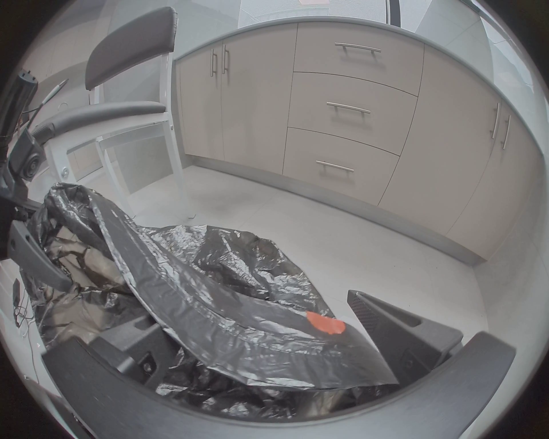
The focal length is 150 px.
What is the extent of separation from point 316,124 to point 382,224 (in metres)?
0.548

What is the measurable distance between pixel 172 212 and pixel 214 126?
51.1 cm

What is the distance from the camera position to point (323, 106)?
17.41 inches

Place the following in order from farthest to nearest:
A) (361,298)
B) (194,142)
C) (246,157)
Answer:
(194,142) → (246,157) → (361,298)

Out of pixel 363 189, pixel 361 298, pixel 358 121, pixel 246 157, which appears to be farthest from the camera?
pixel 246 157

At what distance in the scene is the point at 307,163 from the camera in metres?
0.602

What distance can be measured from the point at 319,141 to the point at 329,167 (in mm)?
111

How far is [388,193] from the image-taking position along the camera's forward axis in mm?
497

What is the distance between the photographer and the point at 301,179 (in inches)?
25.95

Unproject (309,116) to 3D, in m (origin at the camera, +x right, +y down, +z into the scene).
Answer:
(0.134, -0.395, 0.487)

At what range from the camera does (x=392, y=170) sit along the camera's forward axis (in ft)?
1.457

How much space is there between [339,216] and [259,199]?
39.3cm

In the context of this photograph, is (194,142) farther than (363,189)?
Yes

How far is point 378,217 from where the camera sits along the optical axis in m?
0.616

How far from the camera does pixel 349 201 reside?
2.148 feet

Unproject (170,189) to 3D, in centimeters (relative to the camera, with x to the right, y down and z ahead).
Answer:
(-61.1, -18.3, 75.4)

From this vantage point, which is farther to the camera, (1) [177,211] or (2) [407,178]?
(1) [177,211]

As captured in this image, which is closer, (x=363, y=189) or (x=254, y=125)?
(x=363, y=189)

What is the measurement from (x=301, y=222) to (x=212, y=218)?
0.375m

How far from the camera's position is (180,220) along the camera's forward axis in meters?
0.566

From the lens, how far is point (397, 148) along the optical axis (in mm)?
396

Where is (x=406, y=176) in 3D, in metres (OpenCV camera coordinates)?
(0.494, -0.162, 0.424)

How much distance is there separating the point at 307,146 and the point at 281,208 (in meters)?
0.293
